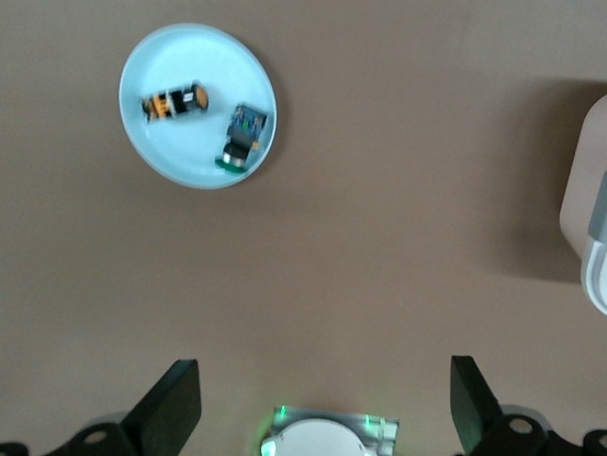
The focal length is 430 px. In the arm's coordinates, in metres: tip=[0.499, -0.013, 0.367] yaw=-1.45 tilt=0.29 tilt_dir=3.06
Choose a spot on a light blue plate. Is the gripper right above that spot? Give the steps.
Light blue plate: at (181, 54)
Going straight down, the gripper lands at: (363, 144)
Offset right in the image ≈ -0.209 m
Offset up in the image ≈ 0.107 m
Image right, in the arm's axes = (cos(yaw), sin(yaw)) = (cos(-1.45), sin(-1.45)) = (0.121, -0.993)
Image up, in the arm's axes = (-sin(yaw), cos(yaw)) = (0.993, 0.121)
Move = offset right · image right + offset up · image up = -0.209 · (0.121, -0.993) + 0.107 · (0.993, 0.121) = (0.081, 0.220) m
New position = tip + move = (0.499, -0.013) + (0.081, 0.220) = (0.580, 0.207) m
Distance to move = √(0.081² + 0.220²) = 0.234 m
Lined up (within 0.02 m)? 0.234 ≥ 0.02, so no
